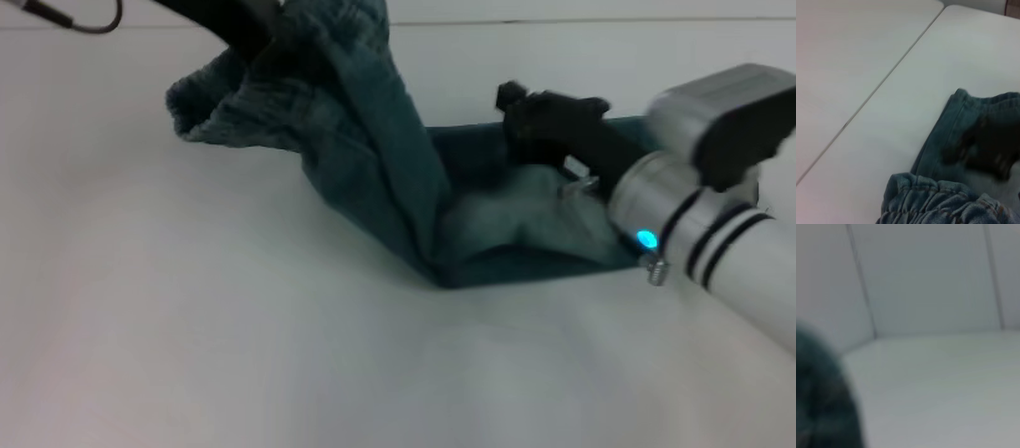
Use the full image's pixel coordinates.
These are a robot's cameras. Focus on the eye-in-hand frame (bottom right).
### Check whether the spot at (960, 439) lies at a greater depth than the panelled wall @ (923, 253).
no

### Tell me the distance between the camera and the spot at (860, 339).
Roughly 108.5 centimetres.

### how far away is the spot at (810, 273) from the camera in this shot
The depth is 97.4 centimetres.

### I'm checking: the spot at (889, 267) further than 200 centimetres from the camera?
no

